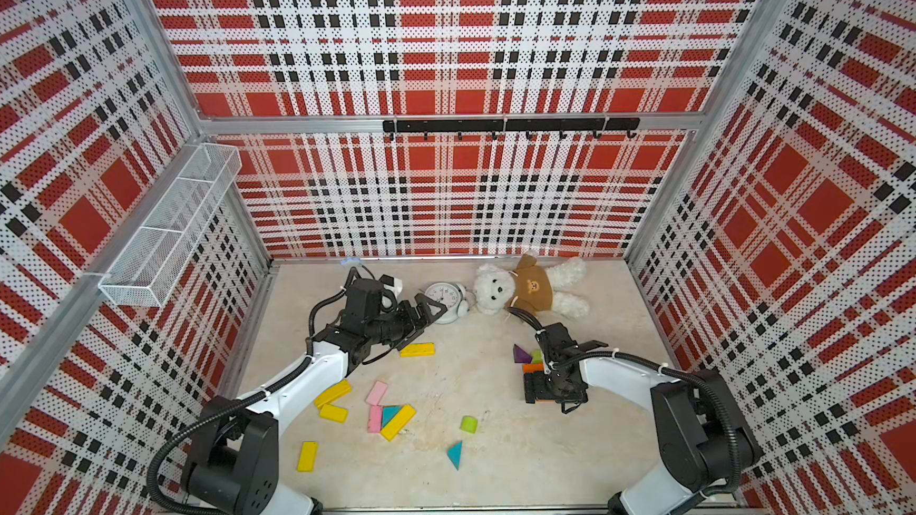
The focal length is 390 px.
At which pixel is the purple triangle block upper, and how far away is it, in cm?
(519, 357), 98.2 cm
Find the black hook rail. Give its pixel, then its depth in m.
(597, 126), 0.893 m
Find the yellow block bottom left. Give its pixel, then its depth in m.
(308, 452), 0.849 m
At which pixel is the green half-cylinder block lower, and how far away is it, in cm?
(470, 425), 88.9 cm
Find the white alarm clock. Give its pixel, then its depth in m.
(451, 295), 1.090 m
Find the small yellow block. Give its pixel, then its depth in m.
(332, 414), 0.907 m
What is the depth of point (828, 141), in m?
0.651
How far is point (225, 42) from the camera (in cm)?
79.7
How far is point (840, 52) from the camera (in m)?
0.629
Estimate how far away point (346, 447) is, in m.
0.869
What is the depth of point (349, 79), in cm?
85.0
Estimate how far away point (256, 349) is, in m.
1.040
